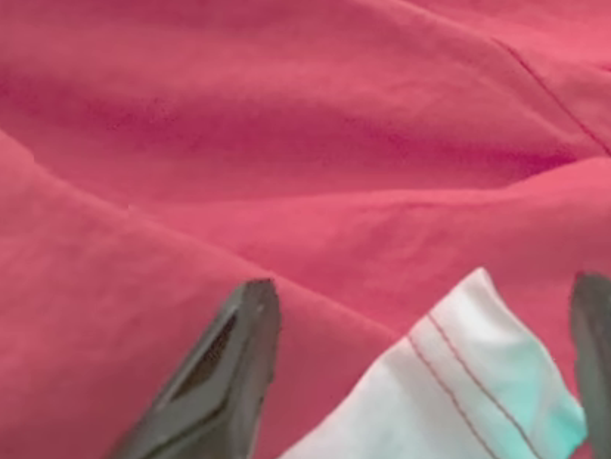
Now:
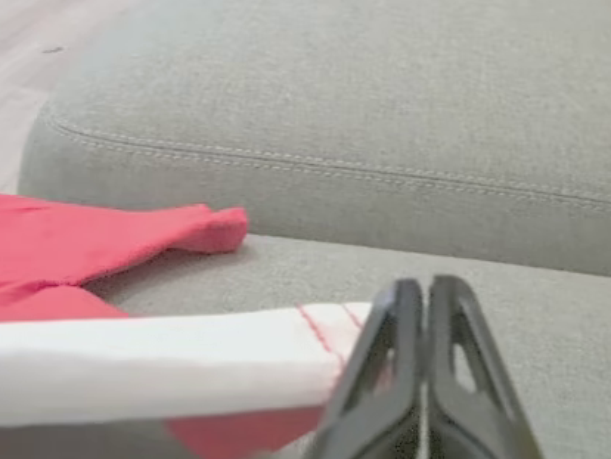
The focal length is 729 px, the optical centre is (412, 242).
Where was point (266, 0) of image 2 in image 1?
out of view
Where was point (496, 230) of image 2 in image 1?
out of view
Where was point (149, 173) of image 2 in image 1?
out of view
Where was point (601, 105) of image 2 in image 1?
out of view
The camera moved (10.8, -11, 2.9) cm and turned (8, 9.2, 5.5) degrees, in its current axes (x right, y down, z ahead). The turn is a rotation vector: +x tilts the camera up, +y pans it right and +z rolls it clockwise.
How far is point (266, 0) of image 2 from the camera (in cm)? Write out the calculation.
Same point in image 1: out of view, so can't triangulate
Estimated depth ~ 58.8 cm
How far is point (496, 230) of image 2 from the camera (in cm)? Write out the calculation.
Same point in image 1: out of view, so can't triangulate
Estimated depth ~ 47.0 cm
